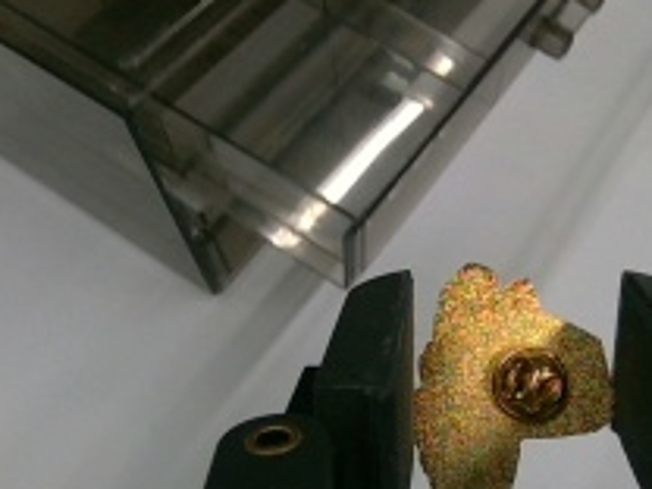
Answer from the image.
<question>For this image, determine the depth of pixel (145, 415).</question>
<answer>24.3 cm</answer>
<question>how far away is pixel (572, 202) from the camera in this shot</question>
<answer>27.5 cm</answer>
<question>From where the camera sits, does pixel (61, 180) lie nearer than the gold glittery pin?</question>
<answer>Nope</answer>
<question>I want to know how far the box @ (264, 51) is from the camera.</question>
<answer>20.9 cm</answer>
